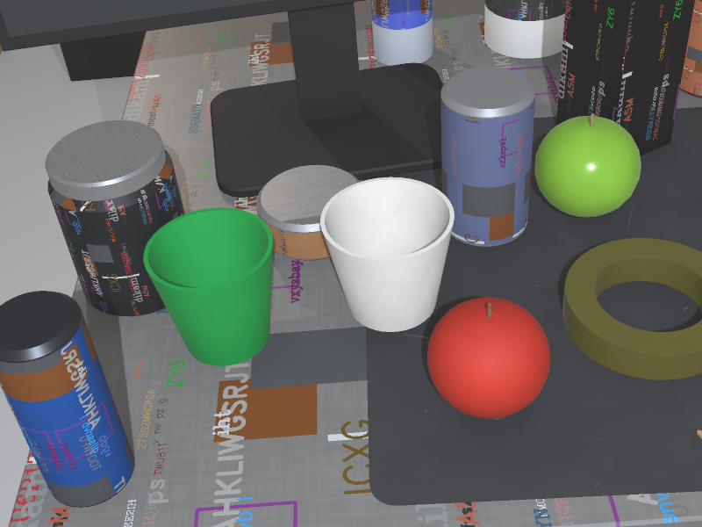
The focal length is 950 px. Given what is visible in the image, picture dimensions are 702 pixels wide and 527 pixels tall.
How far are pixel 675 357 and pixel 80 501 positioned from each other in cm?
37.5

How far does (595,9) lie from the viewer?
2.381ft

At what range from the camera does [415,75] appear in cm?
90.4

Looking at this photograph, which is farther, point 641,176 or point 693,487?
point 641,176

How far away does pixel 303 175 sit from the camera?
75.0 cm

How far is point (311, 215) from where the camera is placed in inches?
27.93

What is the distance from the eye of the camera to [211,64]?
38.29 inches

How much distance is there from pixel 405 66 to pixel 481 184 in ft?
0.914

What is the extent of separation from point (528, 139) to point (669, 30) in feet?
0.520

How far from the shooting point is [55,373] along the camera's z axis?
49.3 centimetres

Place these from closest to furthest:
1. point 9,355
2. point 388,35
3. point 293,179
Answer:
1. point 9,355
2. point 293,179
3. point 388,35

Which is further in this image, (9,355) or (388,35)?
(388,35)

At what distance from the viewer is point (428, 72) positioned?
0.907m

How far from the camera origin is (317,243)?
709mm

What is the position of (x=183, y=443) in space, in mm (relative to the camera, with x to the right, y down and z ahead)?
(-106, 114, 599)

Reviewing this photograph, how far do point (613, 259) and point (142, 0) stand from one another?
41.5 centimetres

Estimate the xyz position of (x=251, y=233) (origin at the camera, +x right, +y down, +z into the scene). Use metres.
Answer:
(-0.068, -0.021, 0.645)
